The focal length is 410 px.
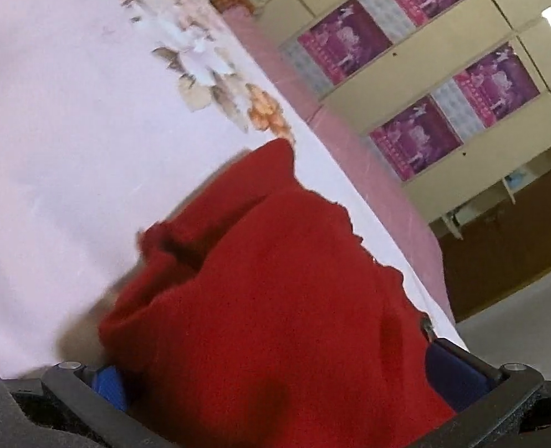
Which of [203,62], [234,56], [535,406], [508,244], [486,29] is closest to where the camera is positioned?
[535,406]

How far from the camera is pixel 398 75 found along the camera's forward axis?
7.457 feet

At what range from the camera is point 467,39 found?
2.074 m

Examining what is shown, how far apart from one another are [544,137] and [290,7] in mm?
1737

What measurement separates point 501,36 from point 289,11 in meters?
1.256

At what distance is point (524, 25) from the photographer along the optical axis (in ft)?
6.349

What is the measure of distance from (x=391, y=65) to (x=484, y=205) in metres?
1.350

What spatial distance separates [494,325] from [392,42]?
243.1 centimetres

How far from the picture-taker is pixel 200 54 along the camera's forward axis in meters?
0.278

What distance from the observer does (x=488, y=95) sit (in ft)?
7.137

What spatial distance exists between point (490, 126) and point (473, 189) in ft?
1.416

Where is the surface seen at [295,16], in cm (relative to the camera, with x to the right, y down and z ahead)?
(10.6, -122.8, 225.8)

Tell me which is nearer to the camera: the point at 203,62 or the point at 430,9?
the point at 203,62

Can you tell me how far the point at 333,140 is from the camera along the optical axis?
4.807ft

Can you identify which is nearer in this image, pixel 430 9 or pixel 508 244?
pixel 430 9

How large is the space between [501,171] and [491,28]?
901 mm

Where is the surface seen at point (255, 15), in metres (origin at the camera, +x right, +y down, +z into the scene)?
(-0.133, -1.254, 2.302)

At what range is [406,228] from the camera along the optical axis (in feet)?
5.177

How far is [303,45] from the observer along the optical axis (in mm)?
2322

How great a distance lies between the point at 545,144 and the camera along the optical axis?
7.188 feet

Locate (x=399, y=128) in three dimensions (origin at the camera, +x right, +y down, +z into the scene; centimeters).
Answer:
(73.9, -57.9, 240.5)

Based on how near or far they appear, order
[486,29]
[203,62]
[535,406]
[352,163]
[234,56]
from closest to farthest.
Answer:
[535,406] < [203,62] < [234,56] < [352,163] < [486,29]

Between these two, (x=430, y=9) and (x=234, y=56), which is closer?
(x=234, y=56)
